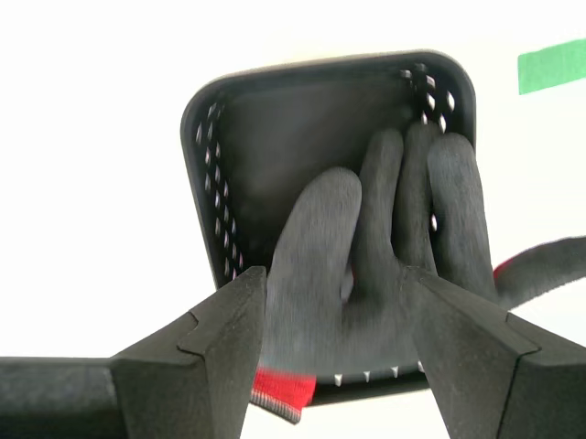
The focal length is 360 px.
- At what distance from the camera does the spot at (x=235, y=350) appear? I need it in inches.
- ~2.8 inches
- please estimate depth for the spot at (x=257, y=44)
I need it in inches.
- ~7.7 inches
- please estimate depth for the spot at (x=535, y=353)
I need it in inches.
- ~2.3 inches
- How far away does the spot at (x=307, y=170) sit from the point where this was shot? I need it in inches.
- ~8.4 inches
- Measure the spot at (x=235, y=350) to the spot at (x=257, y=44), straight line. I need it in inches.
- ~6.9 inches
